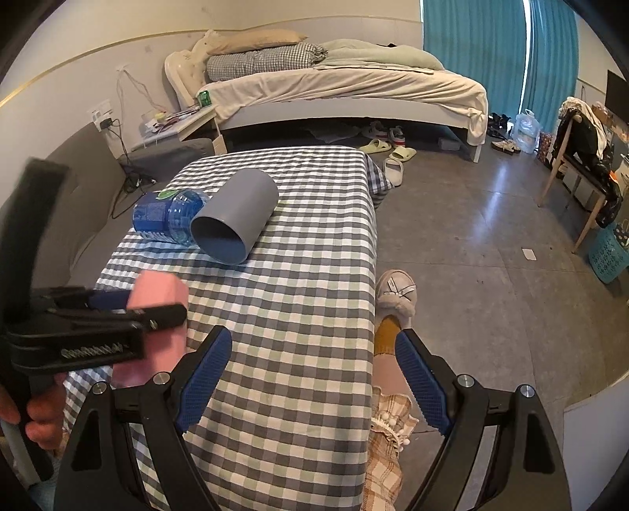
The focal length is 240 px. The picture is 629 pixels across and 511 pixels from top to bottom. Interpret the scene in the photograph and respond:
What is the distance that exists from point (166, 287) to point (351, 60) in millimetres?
1955

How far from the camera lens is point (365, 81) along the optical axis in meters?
1.13

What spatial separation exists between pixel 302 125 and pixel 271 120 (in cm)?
52.0

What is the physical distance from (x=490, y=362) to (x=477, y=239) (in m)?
0.57

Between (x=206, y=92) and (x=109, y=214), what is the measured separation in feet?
3.10

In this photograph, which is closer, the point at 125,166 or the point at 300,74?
the point at 125,166

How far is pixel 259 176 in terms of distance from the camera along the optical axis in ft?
0.86

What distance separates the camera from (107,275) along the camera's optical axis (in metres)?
0.27

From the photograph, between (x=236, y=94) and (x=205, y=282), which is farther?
(x=236, y=94)

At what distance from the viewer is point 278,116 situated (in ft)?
4.42

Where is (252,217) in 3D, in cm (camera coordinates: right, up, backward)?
(-6.3, 4.7, -23.8)

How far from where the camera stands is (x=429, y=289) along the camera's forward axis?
789mm

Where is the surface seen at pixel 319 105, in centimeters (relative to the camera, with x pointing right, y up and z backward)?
(3.4, 98.2, -126.7)

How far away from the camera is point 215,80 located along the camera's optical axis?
51.21 inches

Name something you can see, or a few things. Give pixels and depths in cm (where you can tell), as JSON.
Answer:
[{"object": "bed", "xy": [334, 90], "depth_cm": 119.7}, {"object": "blue water bottle", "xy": [167, 214]}, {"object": "grey cup", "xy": [236, 214], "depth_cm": 22.1}]

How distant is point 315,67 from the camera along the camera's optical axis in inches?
48.09

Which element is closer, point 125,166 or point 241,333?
point 241,333

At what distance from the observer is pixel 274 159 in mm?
419
